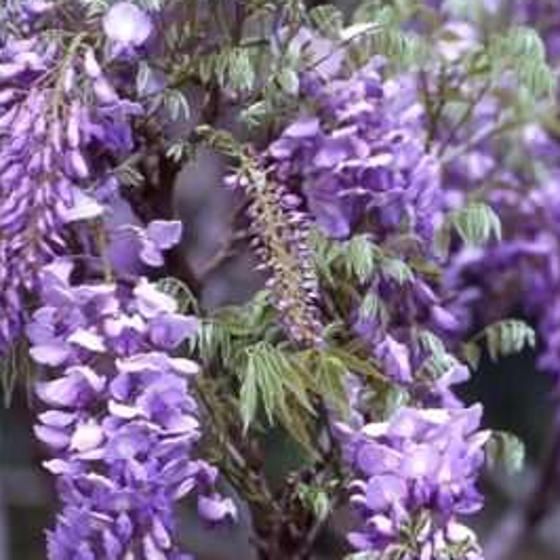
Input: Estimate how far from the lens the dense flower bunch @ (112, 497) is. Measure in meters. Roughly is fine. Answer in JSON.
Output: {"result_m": 1.15}
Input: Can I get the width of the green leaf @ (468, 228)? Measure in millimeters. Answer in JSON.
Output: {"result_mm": 25}
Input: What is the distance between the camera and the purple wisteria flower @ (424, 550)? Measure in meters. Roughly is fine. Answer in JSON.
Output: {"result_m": 1.17}
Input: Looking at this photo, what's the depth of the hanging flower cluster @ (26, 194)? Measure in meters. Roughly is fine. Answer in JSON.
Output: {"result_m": 1.15}
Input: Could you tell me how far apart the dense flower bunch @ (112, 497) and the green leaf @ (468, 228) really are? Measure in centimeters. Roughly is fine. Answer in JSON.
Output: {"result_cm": 30}
